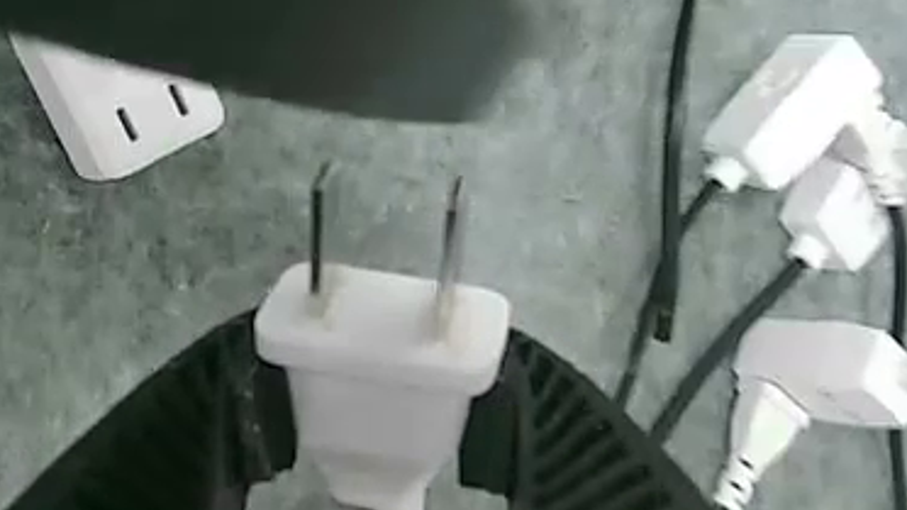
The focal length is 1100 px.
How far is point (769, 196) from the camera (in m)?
0.358
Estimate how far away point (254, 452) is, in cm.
11.3
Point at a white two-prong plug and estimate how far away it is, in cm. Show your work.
Location: (386, 357)
Endpoints: (254, 326), (467, 411)
Apparent span = √((467 − 254)² + (411 − 326)²) = 229 px
Real span ≈ 2.4 cm
Depth = focal length × real span ÷ apparent span = 1100 × 2.4 ÷ 229 = 11.5 cm
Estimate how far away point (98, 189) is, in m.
0.241
